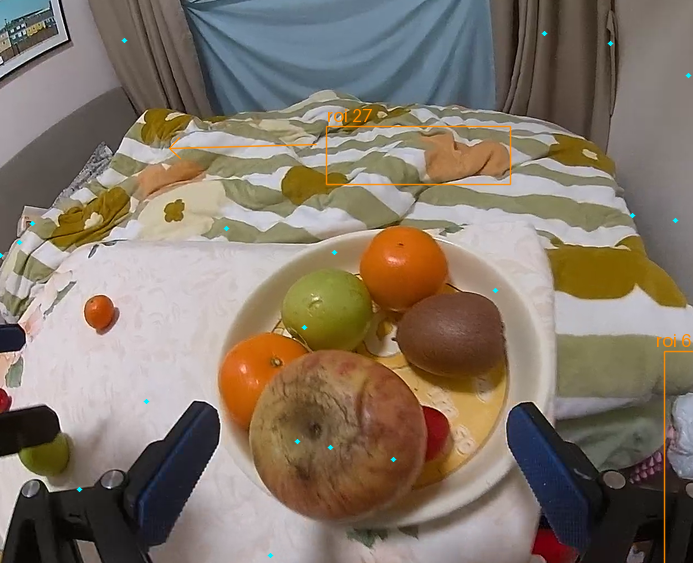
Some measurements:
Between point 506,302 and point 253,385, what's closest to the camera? point 253,385
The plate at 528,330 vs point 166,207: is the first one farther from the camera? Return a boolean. false
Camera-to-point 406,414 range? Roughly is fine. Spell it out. four inches
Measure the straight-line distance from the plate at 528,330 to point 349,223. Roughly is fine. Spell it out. sixteen inches
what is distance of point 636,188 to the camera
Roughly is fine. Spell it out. twenty-eight inches
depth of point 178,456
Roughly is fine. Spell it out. three inches
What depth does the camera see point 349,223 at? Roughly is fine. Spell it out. twenty-two inches
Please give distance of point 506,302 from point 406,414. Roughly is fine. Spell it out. five inches
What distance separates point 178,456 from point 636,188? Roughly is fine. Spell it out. forty-five inches
